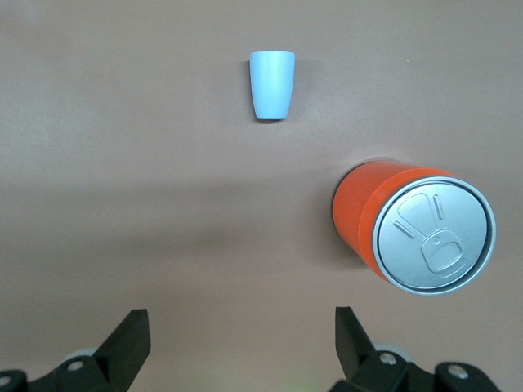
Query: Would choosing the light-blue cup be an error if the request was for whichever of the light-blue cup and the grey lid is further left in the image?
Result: No.
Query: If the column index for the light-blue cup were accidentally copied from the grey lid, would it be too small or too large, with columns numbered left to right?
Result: Too large.
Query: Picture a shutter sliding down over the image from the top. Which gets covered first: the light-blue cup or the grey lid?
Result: The light-blue cup.
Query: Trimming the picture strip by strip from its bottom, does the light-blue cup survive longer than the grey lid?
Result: Yes.
